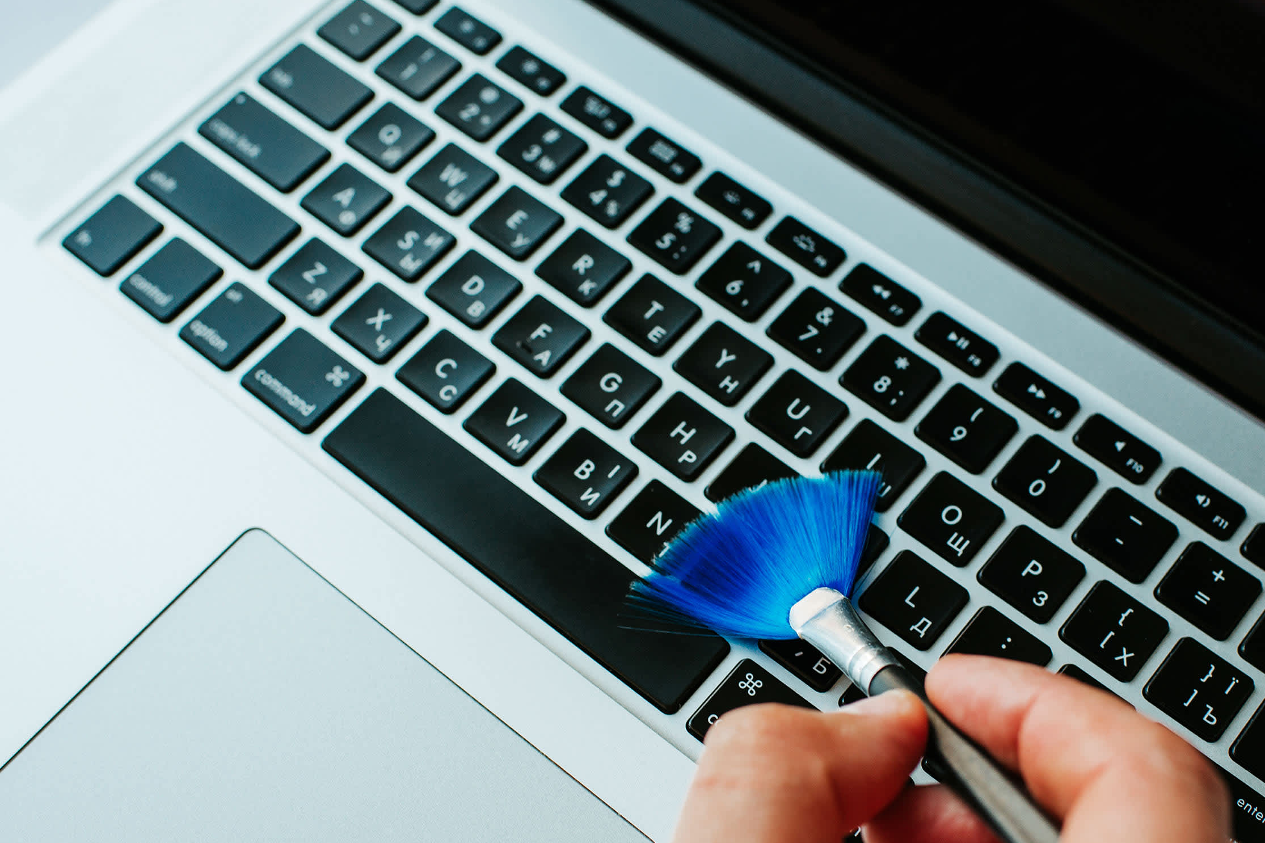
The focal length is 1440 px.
Which is the more faraway one, the cleaning brush seen at column 809, row 599 or the point at column 1031, row 273?
Answer:
The more distant is the point at column 1031, row 273.
Which is the more faraway one, the brush handle seen at column 981, row 781 or the black key seen at column 518, row 545?
Answer:
The more distant is the black key.
Estimate the distance that separates the cleaning brush seen at column 809, row 599 and the point at column 196, row 106. [mm] A rough figure will do.
Answer:
About 224 millimetres, straight-line.
Please report the distance between the lens and the point at column 196, row 106. [mm] A rough figure will do.
Answer:
The depth is 391 millimetres.
